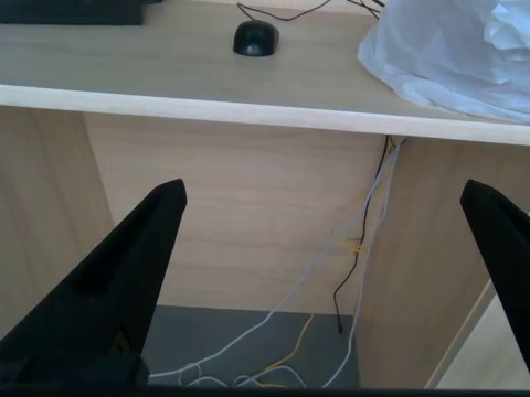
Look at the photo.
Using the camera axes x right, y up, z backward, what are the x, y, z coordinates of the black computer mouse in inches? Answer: -2.0, 8.2, -17.0
